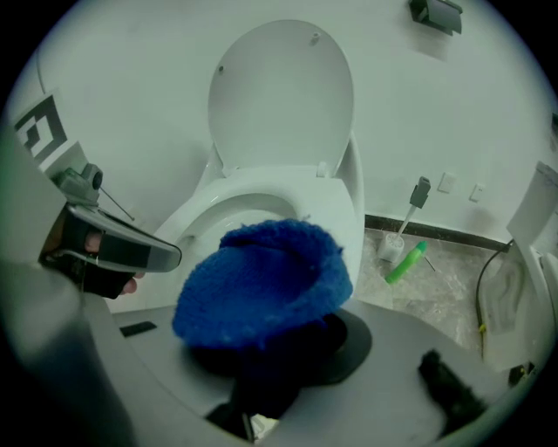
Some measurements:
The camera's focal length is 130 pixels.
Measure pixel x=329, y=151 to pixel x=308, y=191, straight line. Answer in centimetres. Approx. 10.9 cm.
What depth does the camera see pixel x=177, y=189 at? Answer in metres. Approx. 0.606 m.
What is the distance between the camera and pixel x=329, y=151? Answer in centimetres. Approx. 24.6 cm.
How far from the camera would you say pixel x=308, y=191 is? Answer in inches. Approx. 8.9 in.
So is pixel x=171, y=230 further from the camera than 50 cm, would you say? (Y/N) N.
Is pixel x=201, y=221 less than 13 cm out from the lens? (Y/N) N.
